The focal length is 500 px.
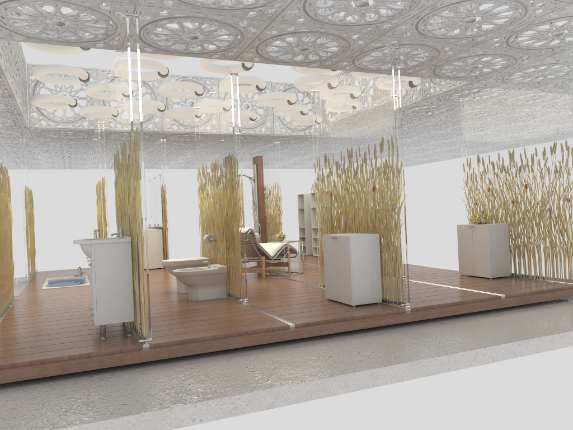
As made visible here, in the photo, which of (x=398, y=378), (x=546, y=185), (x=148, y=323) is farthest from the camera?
(x=546, y=185)

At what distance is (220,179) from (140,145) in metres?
2.22

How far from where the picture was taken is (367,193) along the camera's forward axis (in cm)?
538

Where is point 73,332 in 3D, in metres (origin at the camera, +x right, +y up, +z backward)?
(-1.91, -1.05, -4.44)

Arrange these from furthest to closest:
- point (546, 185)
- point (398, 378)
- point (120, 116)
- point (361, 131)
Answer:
point (546, 185) > point (361, 131) > point (120, 116) > point (398, 378)

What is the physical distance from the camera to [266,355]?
13.2 feet

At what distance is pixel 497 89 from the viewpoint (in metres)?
6.85

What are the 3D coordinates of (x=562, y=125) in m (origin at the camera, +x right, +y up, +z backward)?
(3.32, 1.08, -5.96)

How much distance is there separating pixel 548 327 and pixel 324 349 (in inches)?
83.5

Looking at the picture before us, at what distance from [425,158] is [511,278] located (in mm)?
11568

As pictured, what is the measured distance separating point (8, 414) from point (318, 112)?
4.69 metres

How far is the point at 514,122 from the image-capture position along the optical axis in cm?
660

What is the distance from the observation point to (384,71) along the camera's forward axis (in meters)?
5.00

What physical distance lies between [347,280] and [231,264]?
1.44m

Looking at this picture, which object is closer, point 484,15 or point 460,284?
point 484,15

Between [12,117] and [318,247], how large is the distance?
18.5 ft

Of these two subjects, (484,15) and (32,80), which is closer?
(484,15)

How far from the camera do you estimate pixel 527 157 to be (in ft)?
21.1

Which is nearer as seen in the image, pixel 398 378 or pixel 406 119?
pixel 398 378

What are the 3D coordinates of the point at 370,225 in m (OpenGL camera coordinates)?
(0.90, -0.11, -5.35)

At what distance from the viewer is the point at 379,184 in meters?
5.17

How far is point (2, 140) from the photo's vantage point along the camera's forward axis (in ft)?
19.2

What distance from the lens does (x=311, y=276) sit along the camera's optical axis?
7.77 metres
